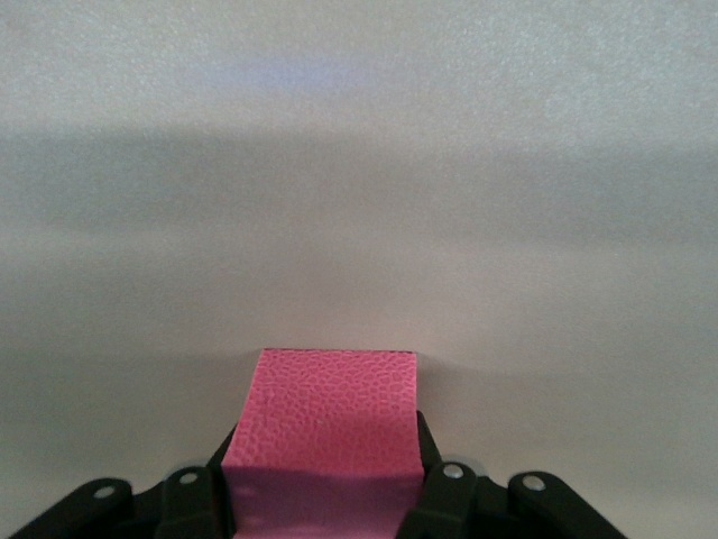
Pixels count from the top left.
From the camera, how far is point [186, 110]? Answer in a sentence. The distance between the lens and point [186, 110] is 5.4 inches.
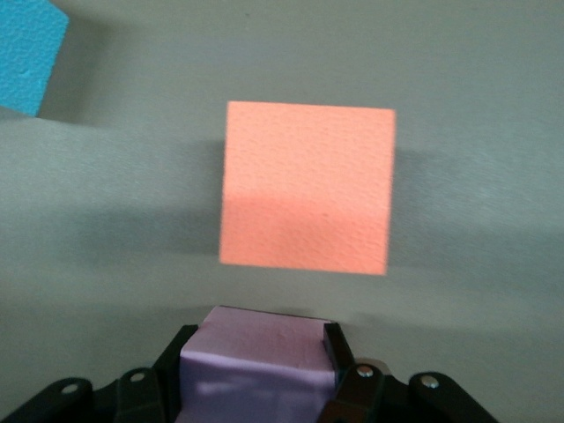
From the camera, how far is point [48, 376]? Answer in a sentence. The distance between the lens and point [48, 376] is 7.5 inches.
